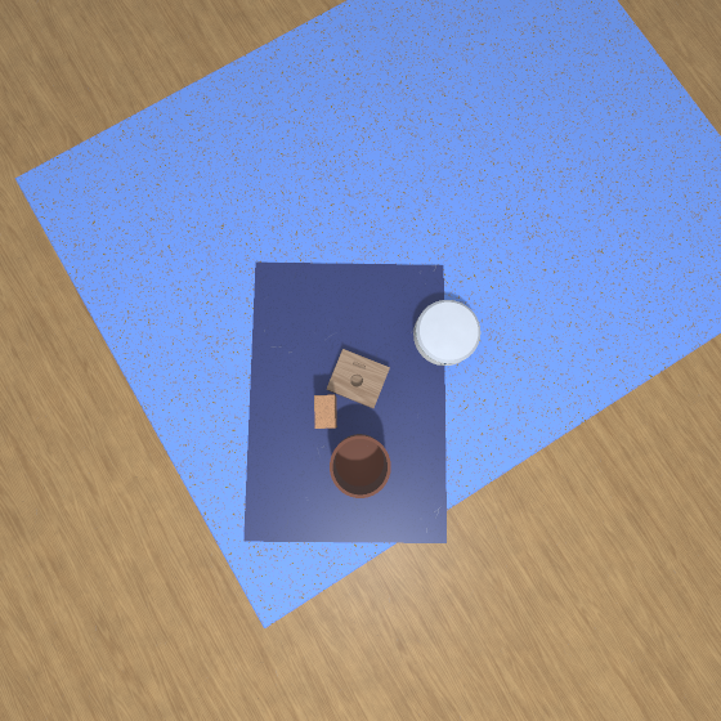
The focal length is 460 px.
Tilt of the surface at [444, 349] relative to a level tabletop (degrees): 0
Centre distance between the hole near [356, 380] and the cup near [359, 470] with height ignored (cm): 10.6
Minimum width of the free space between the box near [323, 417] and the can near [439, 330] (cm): 12.8
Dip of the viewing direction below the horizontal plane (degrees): 83
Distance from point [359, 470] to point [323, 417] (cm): 9.6
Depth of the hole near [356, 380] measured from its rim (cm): 1.2
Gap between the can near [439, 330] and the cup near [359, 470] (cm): 12.7
